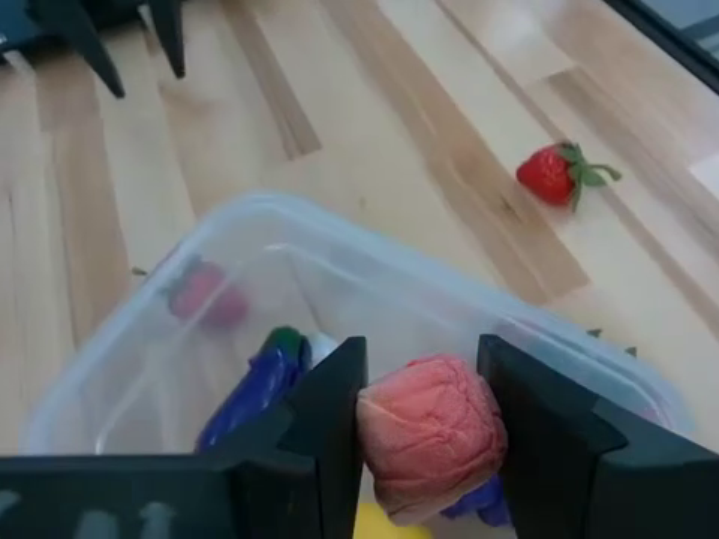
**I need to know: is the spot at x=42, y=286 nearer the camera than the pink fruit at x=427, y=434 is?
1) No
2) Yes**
1

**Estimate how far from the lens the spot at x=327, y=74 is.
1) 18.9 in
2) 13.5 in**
2

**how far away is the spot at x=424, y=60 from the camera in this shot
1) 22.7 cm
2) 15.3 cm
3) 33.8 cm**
3

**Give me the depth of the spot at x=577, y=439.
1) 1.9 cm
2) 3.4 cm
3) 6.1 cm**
3

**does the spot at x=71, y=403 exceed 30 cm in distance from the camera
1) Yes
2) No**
2

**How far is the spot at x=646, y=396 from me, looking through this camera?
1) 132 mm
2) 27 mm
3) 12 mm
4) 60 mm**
1

